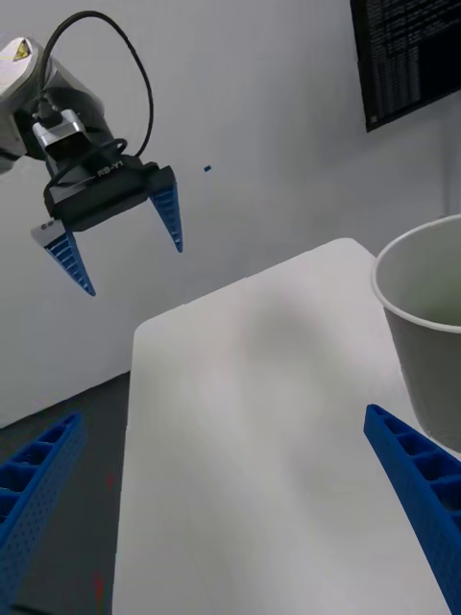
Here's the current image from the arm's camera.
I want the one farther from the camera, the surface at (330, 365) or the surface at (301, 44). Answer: surface at (301, 44)
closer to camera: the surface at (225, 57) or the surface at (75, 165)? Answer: surface at (75, 165)
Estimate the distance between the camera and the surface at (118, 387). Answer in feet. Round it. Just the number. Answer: 7
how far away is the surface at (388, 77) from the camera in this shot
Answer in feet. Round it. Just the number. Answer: 4
